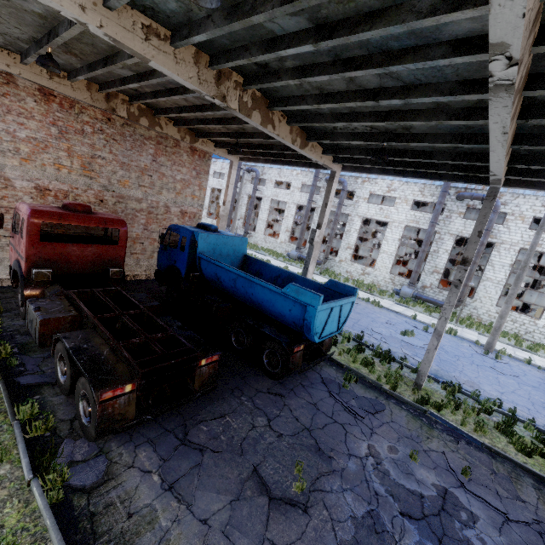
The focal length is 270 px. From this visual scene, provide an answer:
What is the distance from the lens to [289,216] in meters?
36.1

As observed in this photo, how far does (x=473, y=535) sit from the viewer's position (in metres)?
5.38

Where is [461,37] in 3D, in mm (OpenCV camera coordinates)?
(3018, -3753, 4359)

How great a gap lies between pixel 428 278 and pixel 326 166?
19806 mm

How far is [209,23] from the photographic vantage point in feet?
16.2

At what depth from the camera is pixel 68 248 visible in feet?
28.9

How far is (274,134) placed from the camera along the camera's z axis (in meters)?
8.82

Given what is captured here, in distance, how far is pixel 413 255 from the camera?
3039 inches

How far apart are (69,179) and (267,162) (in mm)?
9451

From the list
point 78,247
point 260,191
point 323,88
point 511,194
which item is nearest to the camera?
point 323,88

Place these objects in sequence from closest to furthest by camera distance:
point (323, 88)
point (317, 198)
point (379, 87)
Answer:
point (379, 87)
point (323, 88)
point (317, 198)

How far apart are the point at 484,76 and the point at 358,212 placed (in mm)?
26020

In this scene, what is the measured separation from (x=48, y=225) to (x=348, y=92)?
12.4 metres

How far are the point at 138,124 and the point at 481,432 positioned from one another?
1796 centimetres

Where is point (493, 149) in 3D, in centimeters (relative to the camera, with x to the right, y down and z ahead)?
(491, -273, 605)

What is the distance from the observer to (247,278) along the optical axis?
30.4ft

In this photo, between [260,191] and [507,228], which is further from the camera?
[260,191]

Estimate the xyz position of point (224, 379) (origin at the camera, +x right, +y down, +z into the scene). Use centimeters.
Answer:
(-147, 326, 832)

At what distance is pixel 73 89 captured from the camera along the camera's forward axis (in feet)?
33.1

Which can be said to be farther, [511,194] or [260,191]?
[260,191]

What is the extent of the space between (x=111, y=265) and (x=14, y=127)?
5.96 m

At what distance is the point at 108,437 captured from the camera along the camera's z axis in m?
5.64

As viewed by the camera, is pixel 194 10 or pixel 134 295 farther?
pixel 134 295
